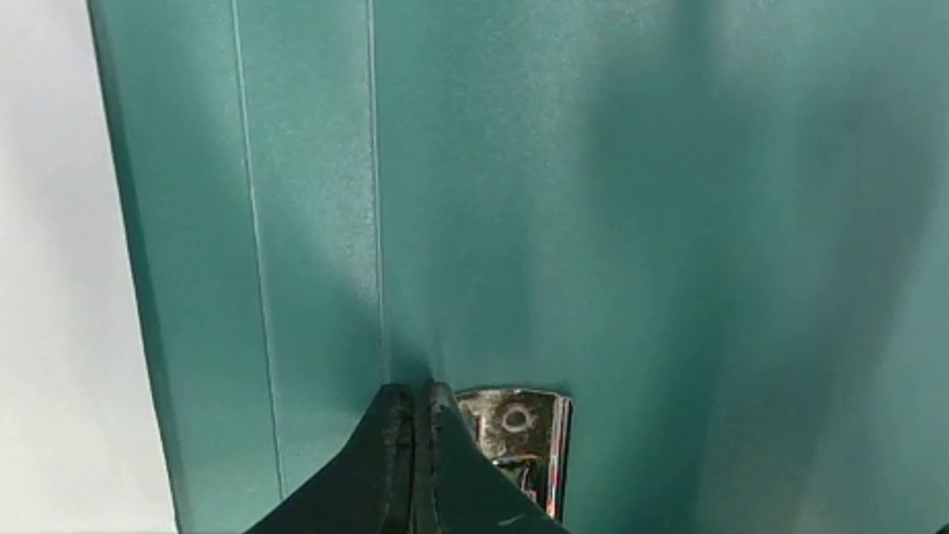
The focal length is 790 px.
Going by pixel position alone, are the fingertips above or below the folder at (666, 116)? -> below
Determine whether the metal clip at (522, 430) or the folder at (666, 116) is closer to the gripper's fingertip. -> the metal clip
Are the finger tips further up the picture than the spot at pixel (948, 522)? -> yes
